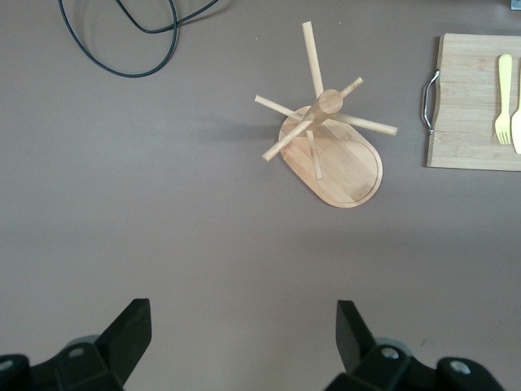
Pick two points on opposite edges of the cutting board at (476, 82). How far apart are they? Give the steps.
True span: about 23.8 cm
Endpoints: (473, 168), (478, 35)
Span in the image = sqrt((478 - 473)^2 + (168 - 35)^2) = 133 px
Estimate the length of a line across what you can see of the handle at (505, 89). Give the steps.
True span: about 10.0 cm
Endpoints: (505, 54), (505, 112)
Span in the image = 112 - 54 = 58 px
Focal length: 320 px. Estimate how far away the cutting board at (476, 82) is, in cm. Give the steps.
Depth = focal length * true span / span in the image = 320 * 23.8 / 133 = 57.3 cm
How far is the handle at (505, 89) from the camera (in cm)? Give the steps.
Depth = focal length * true span / span in the image = 320 * 10.0 / 58 = 55.2 cm
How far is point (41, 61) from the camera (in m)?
0.59
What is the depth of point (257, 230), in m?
0.62
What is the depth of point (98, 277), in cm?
63.5
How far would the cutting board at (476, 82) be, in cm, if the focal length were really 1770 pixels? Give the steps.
Depth = focal length * true span / span in the image = 1770 * 23.8 / 133 = 316.7 cm
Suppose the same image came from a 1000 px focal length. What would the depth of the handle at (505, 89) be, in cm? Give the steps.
Depth = focal length * true span / span in the image = 1000 * 10.0 / 58 = 172.4 cm
